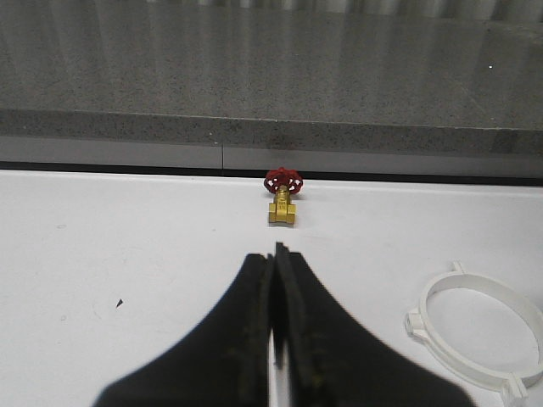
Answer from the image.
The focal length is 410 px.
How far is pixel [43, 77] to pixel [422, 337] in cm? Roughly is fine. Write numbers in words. Sixty-two centimetres
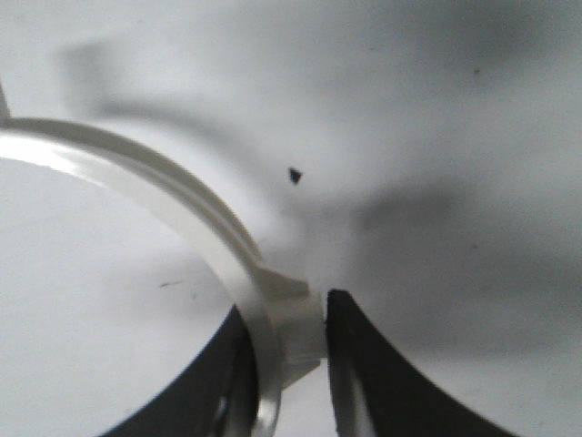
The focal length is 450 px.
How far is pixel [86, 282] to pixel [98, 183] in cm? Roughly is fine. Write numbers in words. Eight centimetres
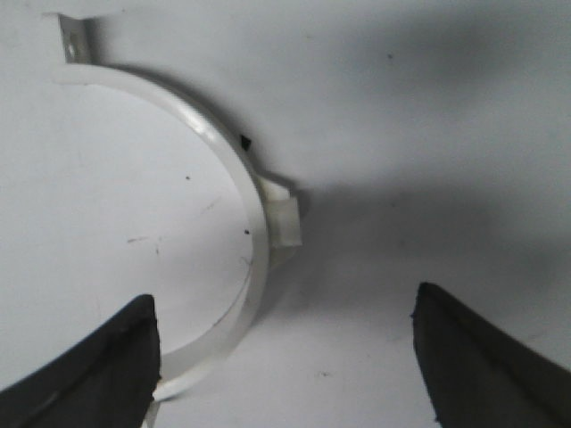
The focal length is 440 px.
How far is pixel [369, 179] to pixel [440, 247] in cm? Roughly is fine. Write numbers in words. Four centimetres
